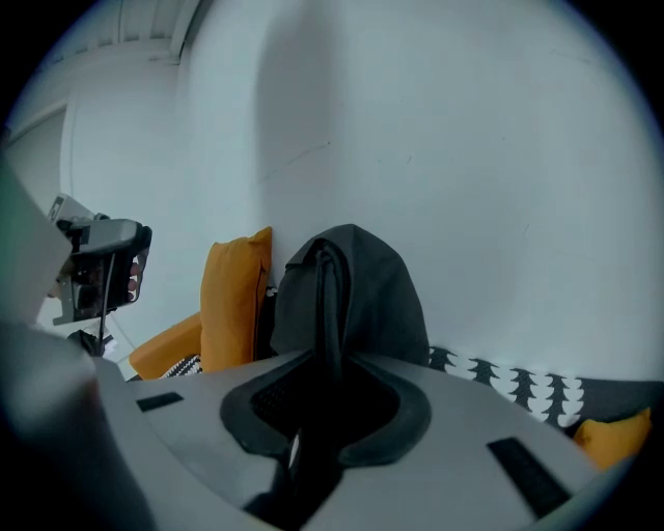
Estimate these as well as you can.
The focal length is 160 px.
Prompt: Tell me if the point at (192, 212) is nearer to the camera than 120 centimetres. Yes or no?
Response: yes

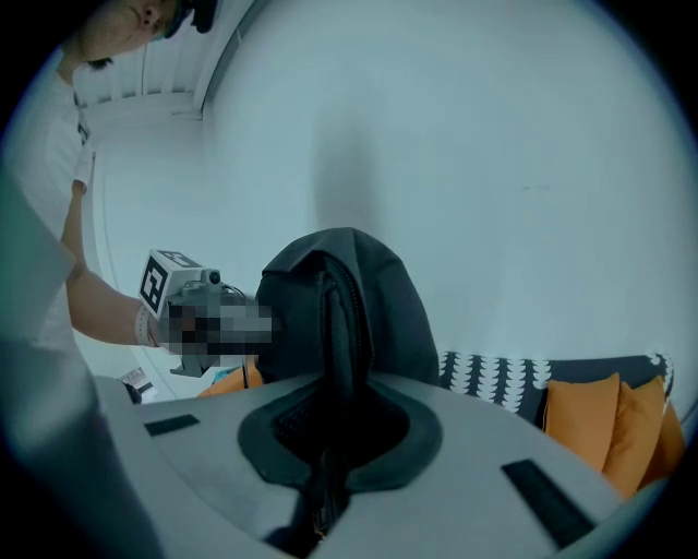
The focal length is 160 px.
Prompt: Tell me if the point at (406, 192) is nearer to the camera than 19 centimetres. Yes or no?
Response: no

